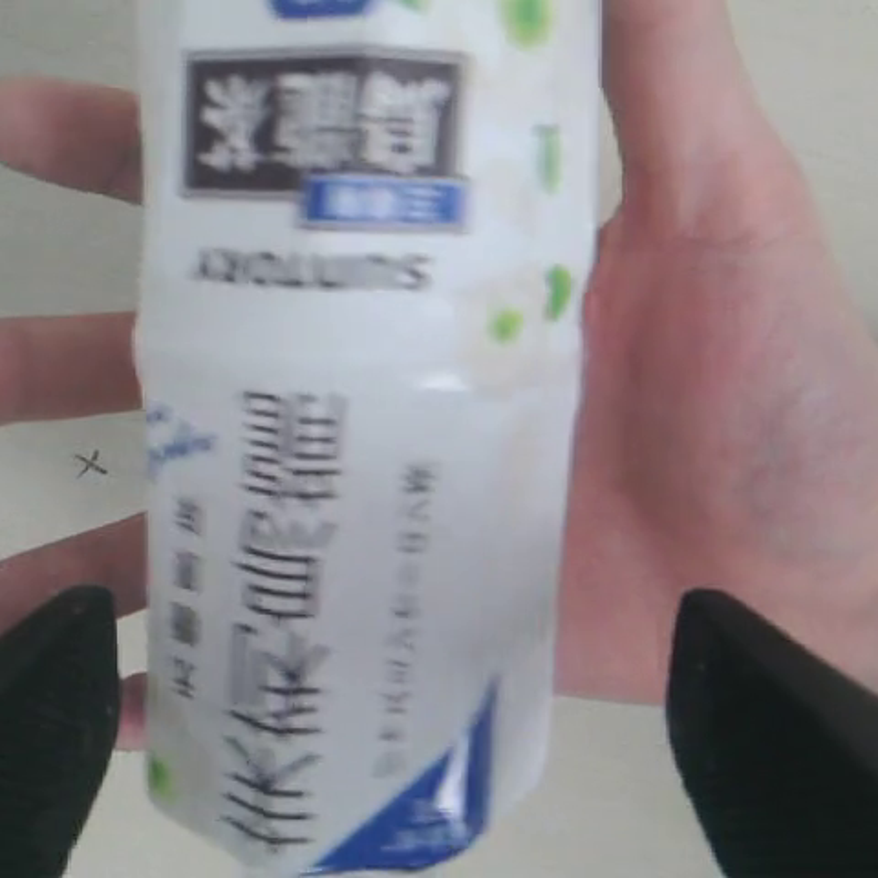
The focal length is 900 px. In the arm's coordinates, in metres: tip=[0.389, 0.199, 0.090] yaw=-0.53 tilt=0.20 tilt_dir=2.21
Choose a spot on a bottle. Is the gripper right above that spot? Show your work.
Bottle: pixel (361, 460)
Where the gripper would land: (404, 658)
Offset right in the image ≈ -0.002 m
Offset up in the image ≈ 0.035 m
Image right, in the arm's axes = (cos(yaw), sin(yaw)) = (cos(-0.53), sin(-0.53)) = (0.863, -0.506)
Image up, in the arm's axes = (-sin(yaw), cos(yaw)) = (0.506, 0.863)
Move = offset right * image right + offset up * image up = -0.002 * (0.863, -0.506) + 0.035 * (0.506, 0.863) = (0.016, 0.031) m
Goal = tip + move = (0.389, 0.199) + (0.016, 0.031) = (0.405, 0.230) m
Length of the move = sqrt(0.016^2 + 0.031^2) = 0.035 m
Lined up (within 0.02 m)? 0.035 >= 0.02, so no
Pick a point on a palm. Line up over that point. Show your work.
Palm: pixel (725, 421)
Where the gripper would land: (404, 658)
Offset right in the image ≈ 0.041 m
Offset up in the image ≈ 0.029 m
Image right, in the arm's axes = (cos(yaw), sin(yaw)) = (cos(-0.53), sin(-0.53)) = (0.863, -0.506)
Image up, in the arm's axes = (-sin(yaw), cos(yaw)) = (0.506, 0.863)
Move = offset right * image right + offset up * image up = 0.041 * (0.863, -0.506) + 0.029 * (0.506, 0.863) = (0.050, 0.004) m
Goal = tip + move = (0.389, 0.199) + (0.050, 0.004) = (0.439, 0.203) m
Length of the move = sqrt(0.050^2 + 0.004^2) = 0.050 m
Lined up to begin with (within 0.02 m)? 0.050 >= 0.02, so no
